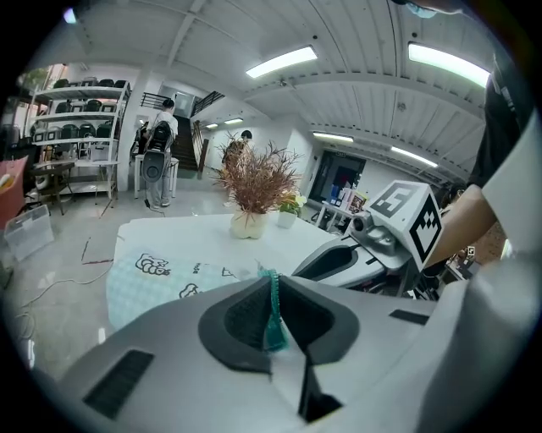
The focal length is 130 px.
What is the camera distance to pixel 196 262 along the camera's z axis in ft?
0.706

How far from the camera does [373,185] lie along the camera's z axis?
400.9cm

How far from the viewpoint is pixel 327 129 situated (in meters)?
3.263

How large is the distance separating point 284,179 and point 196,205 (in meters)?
2.548

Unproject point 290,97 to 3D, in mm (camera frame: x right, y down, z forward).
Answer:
(420, -2780, 2358)

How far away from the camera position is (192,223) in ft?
1.089

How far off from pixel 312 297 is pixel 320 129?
452.1 centimetres

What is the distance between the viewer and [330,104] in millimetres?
2168

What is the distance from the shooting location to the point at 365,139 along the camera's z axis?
106.97 inches

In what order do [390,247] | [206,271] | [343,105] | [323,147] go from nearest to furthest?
[390,247] → [206,271] → [343,105] → [323,147]

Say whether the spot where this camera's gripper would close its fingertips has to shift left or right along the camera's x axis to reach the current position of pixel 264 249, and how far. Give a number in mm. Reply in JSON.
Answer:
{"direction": "left", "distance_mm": 30}

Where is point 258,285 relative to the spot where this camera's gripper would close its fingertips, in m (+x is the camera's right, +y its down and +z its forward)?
(-0.018, -0.002, -0.023)

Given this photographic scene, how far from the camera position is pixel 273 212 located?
652mm

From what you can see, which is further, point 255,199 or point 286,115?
point 286,115

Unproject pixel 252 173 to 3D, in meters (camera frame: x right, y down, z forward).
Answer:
(-0.042, -0.089, 0.260)

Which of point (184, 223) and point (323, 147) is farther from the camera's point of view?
point (323, 147)

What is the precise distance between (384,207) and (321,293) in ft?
0.431

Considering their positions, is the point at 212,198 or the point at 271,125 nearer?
the point at 212,198

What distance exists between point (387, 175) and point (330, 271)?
223.87 inches

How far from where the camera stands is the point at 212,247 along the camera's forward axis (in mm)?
272

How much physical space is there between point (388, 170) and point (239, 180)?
18.776 feet

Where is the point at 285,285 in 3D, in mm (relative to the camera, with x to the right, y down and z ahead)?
(10, 53, 90)

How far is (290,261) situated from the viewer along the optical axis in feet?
1.017

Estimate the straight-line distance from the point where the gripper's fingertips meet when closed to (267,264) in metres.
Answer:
0.178

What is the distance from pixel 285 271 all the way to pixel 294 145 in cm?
399.8

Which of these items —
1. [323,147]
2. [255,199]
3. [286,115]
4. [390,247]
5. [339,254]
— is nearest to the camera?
[390,247]

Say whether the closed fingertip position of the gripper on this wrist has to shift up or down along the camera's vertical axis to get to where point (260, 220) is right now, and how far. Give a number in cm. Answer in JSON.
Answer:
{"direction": "up", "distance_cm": 4.1}
